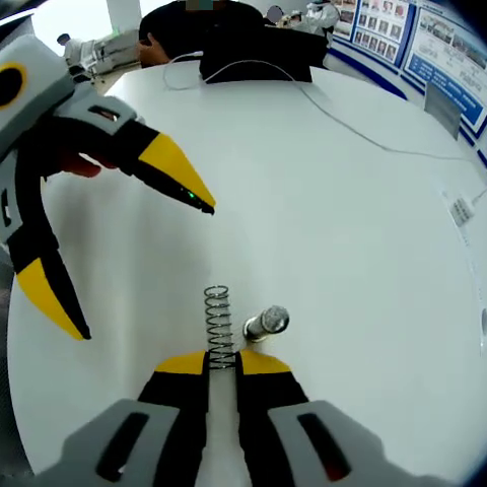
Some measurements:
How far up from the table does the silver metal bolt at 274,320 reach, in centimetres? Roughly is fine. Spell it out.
Six centimetres
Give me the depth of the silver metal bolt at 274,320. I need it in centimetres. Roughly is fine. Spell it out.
Eight centimetres
